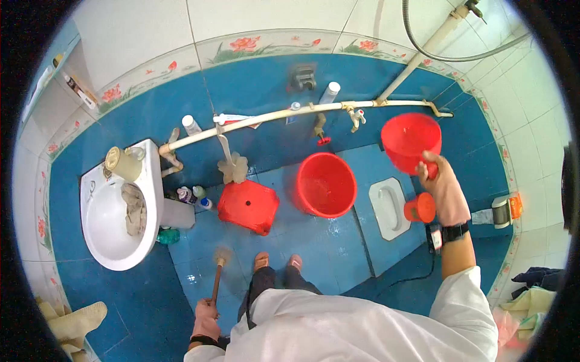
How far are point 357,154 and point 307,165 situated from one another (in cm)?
66.0

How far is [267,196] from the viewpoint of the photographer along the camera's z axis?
3.385 ft

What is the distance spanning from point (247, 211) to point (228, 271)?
464mm

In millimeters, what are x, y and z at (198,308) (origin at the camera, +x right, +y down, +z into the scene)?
(-285, 358, 408)

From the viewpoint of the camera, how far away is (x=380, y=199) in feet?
4.701

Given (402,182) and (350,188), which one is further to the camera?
(402,182)

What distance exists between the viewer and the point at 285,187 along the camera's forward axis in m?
1.345

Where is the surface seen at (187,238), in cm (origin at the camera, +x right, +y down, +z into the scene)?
(-72.0, 33.2, 105.4)

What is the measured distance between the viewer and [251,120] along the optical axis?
0.576m

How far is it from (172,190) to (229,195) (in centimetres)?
35.5

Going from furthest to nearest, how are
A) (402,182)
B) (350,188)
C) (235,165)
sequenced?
1. (402,182)
2. (350,188)
3. (235,165)

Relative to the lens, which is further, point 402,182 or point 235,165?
point 402,182

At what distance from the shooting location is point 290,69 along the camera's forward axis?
1.392 feet

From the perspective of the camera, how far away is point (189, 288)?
3.305ft

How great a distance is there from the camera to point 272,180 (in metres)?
1.289

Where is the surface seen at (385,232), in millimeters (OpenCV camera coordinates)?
(737, 353, 1345)

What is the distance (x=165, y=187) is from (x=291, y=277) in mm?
931

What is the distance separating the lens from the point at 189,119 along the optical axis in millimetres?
419

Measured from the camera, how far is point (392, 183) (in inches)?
56.57

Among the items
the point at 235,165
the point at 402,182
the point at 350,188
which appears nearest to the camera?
the point at 235,165

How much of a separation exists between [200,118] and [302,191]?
24.01 inches

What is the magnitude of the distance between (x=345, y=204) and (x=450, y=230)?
0.724 meters
